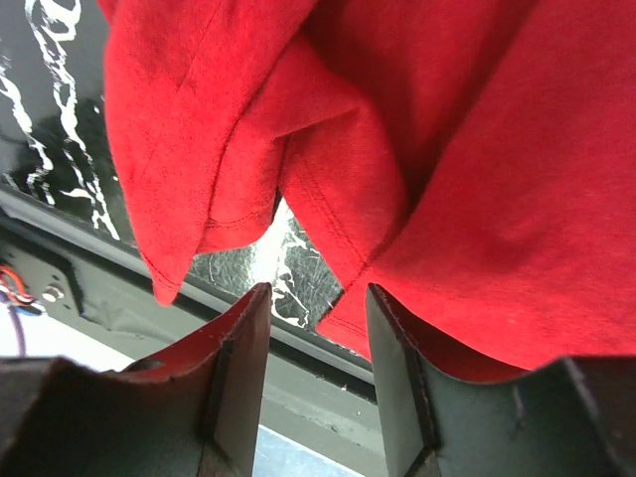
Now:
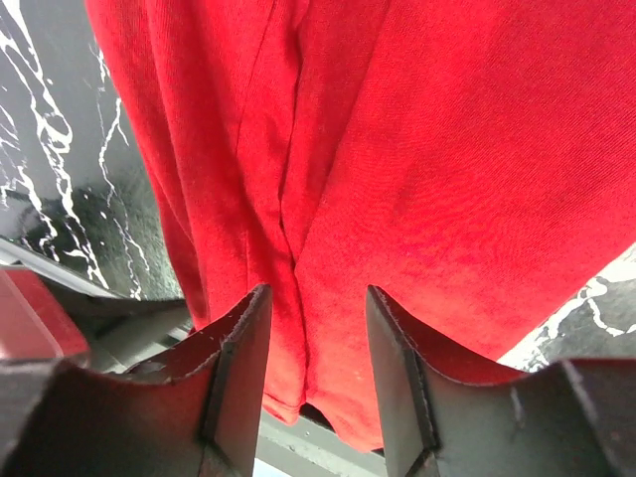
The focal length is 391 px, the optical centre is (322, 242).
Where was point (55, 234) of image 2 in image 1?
[49, 166]
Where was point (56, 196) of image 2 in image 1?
[52, 110]
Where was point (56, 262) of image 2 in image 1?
[49, 207]
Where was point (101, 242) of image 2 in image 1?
[114, 178]
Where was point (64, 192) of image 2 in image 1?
[64, 104]
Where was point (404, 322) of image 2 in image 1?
on the gripper
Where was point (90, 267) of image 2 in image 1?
[97, 212]
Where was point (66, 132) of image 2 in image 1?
[71, 5]
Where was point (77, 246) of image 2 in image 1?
[79, 184]
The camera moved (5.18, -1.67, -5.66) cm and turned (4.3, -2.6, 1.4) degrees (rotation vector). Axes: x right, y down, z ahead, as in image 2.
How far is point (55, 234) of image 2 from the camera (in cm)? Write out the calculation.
Same point in image 1: (49, 166)
Lens distortion: small
Corrected for the turn = (49, 166) rotated by (-4.3, 2.6, -1.4) degrees = (76, 204)
Parallax in y = 204 - 234 = -30 px
Pixels from centre = 204 - 242 = -38 px
Depth = (focal length * move down - pixels from centre * move ahead) / parallax = (391 * (-1.67) - (-38) * (-5.66)) / (-30) = (-652.97 - 215.08) / (-30) = -868.05 / (-30) = 28.9 cm
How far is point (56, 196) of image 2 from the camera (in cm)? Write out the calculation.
Same point in image 1: (52, 110)
Lens distortion: small
Corrected for the turn = (52, 110) rotated by (-4.3, 2.6, -1.4) degrees = (80, 151)
Parallax in y = 151 - 196 = -45 px
Pixels from centre = 151 - 242 = -91 px
Depth = (focal length * move down - pixels from centre * move ahead) / parallax = (391 * (-1.67) - (-91) * (-5.66)) / (-45) = (-652.97 - 515.06) / (-45) = -1168.03 / (-45) = 26.0 cm
